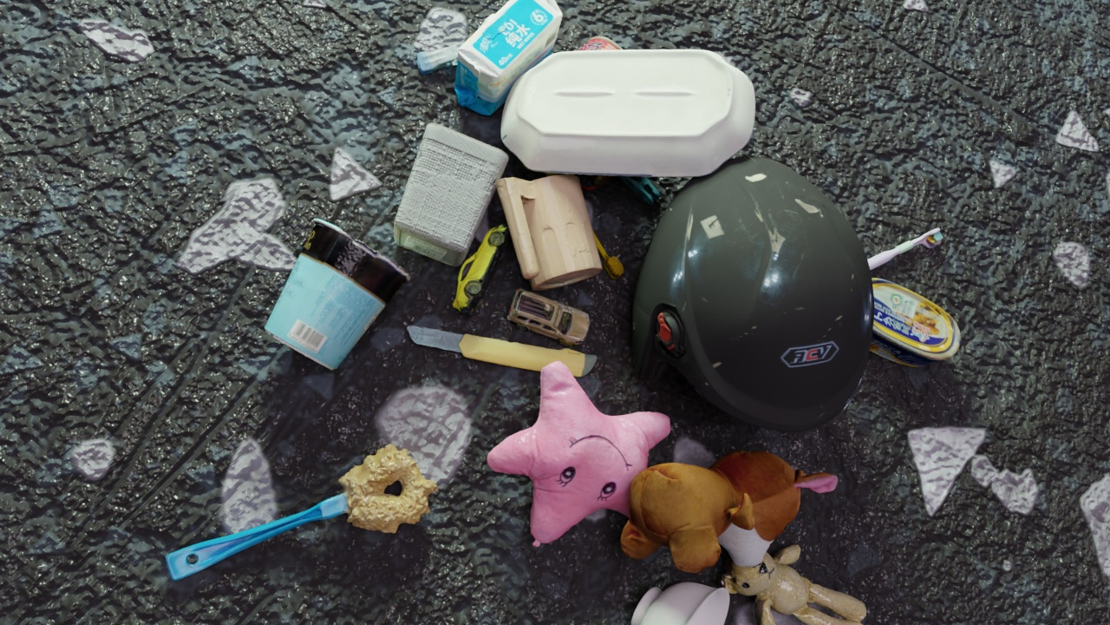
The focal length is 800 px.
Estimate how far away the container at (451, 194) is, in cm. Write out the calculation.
Opposite edges: (469, 136), (422, 255)
Real span parallel to the image plane: about 13.4 cm
Apparent span = sqrt((469 - 422)^2 + (255 - 136)^2) = 128 px
Depth = focal length * real span / apparent span = 800 * 13.4 / 128 = 83.8 cm
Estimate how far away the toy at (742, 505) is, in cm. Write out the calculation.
Opposite edges: (629, 513), (835, 488)
Real span parallel to the image plane: about 20.6 cm
Apparent span = sqrt((835 - 629)^2 + (513 - 488)^2) = 208 px
Depth = focal length * real span / apparent span = 800 * 20.6 / 208 = 79.2 cm
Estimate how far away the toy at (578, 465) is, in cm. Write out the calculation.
Opposite edges: (486, 460), (670, 422)
Real span parallel to the image plane: about 19.1 cm
Apparent span = sqrt((670 - 486)^2 + (460 - 422)^2) = 188 px
Depth = focal length * real span / apparent span = 800 * 19.1 / 188 = 81.3 cm
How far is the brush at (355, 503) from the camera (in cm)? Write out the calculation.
Opposite edges: (175, 580), (415, 460)
Real span parallel to the image plane: about 25.7 cm
Apparent span = sqrt((415 - 175)^2 + (580 - 460)^2) = 268 px
Depth = focal length * real span / apparent span = 800 * 25.7 / 268 = 76.7 cm
